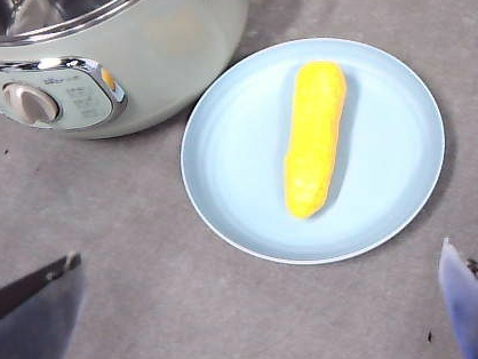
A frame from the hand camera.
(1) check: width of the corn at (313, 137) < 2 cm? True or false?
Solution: False.
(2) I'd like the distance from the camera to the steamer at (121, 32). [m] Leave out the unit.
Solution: 0.348
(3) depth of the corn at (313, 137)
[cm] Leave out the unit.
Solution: 37.5
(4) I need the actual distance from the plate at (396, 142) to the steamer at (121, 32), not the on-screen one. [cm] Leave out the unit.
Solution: 21.5
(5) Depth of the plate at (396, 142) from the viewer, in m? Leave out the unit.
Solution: 0.397
